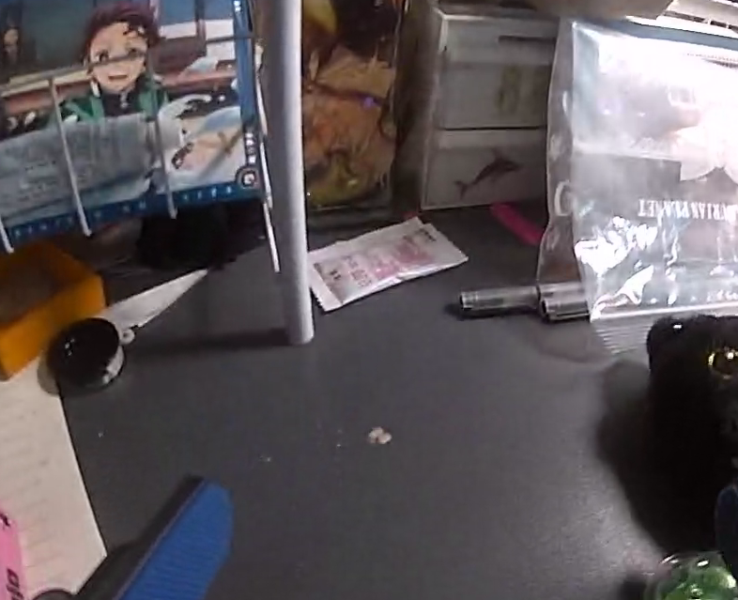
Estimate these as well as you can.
**How far is point [494, 356] from where the picture was taken?**
roughly 270 millimeters

**Depth to point [620, 71], please.**
roughly 265 millimeters

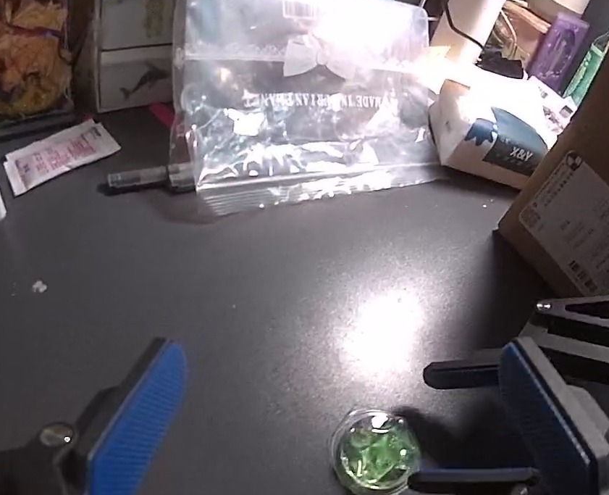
**How far is point [290, 434] from where the picture was taken?**
roughly 205 millimeters

**Depth to point [111, 110], please.**
roughly 329 millimeters

